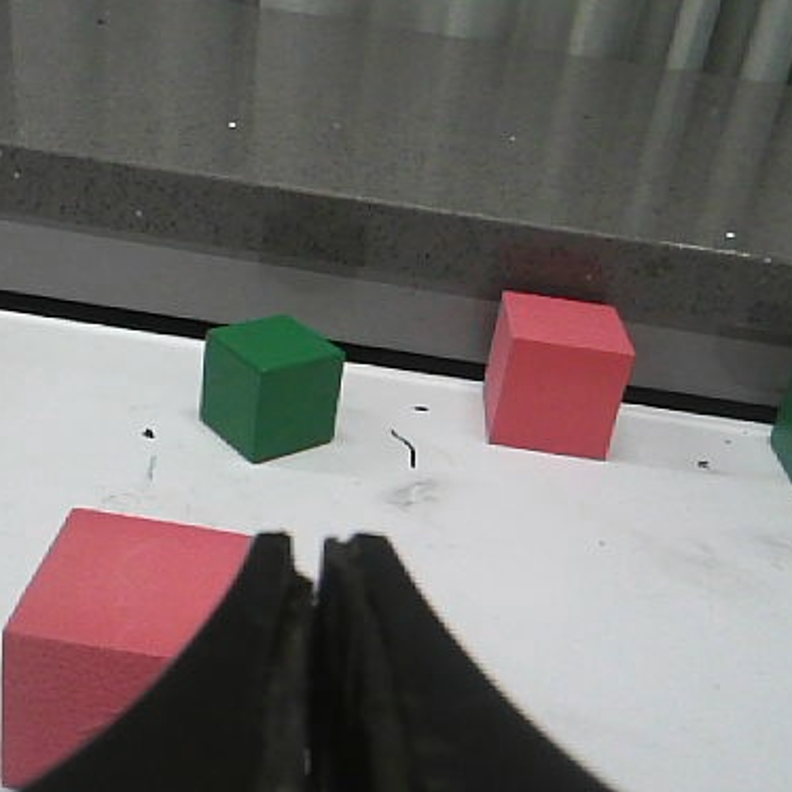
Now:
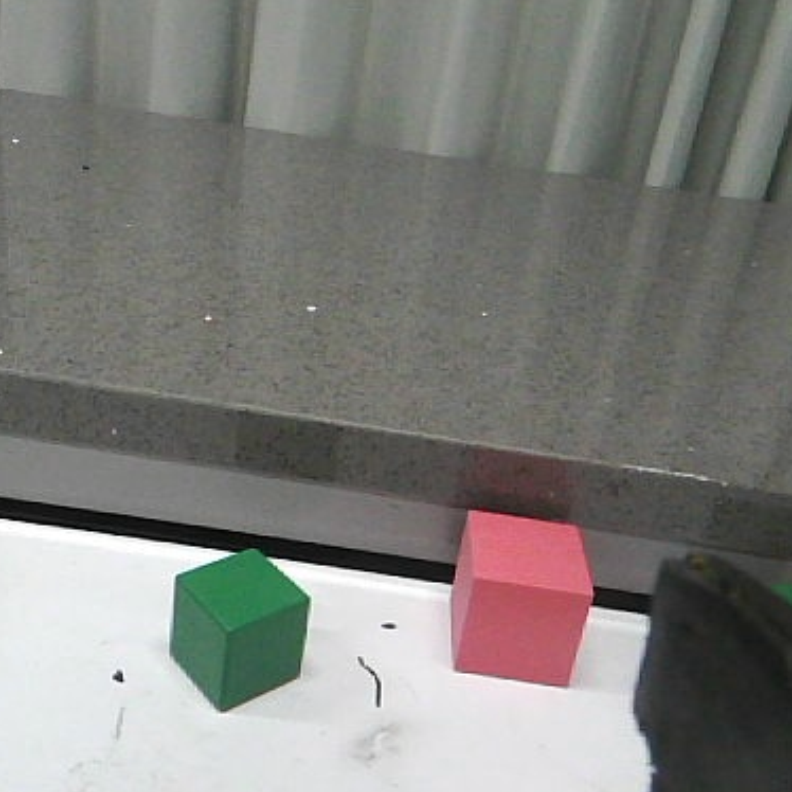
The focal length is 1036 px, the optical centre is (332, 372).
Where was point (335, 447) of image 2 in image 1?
[367, 228]
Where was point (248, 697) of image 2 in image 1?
[281, 454]
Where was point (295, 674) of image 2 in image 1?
[327, 439]
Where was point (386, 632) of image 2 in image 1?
[418, 413]
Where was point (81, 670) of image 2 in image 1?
[111, 427]
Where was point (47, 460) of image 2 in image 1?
[69, 248]
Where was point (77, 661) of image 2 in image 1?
[106, 420]
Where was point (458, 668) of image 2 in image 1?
[493, 441]
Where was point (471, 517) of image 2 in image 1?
[505, 298]
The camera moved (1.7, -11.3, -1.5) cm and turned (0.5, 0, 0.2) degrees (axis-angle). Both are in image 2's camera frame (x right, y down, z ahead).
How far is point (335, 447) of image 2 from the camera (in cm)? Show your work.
In image 1: (367, 228)
Lens distortion: small
Without the rotation = (367, 228) rotated by (-0.5, 0, -0.2) degrees = (366, 237)
Disparity in y = 237 - 447 = -210 px
Pixels from centre = 237 - 372 = -135 px
Depth = (focal length · move down - pixels from centre · move ahead) / disparity = (1036 · (-11.3) - (-135) · (-1.5)) / (-210) = (-11706.8 - 202.5) / (-210) = -11909.3 / (-210) = 56.7 cm
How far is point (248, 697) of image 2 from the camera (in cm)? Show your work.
In image 1: (281, 454)
Lens distortion: small
Without the rotation = (281, 454) rotated by (-0.5, 0, -0.2) degrees = (281, 463)
Disparity in y = 463 - 697 = -234 px
Pixels from centre = 463 - 372 = 91 px
Depth = (focal length · move down - pixels from centre · move ahead) / disparity = (1036 · (-11.3) - 91 · (-1.5)) / (-234) = (-11706.8 - (-136.5)) / (-234) = -11570.3 / (-234) = 49.4 cm
